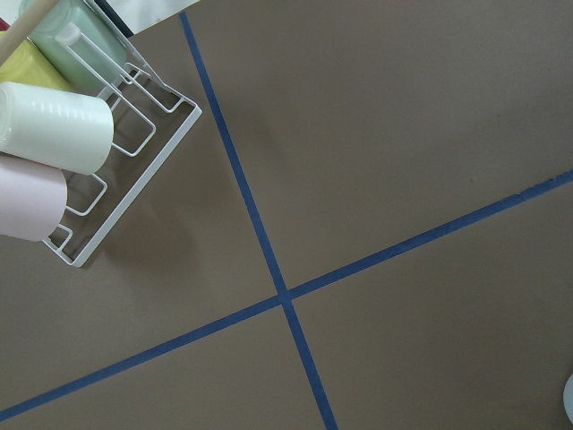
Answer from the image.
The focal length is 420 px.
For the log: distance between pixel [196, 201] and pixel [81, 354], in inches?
The distance is about 7.8 inches.
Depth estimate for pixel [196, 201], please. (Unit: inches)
Roughly 17.8 inches.
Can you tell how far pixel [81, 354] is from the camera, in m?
I'd estimate 0.431 meters.
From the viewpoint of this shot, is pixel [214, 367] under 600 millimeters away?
Yes.
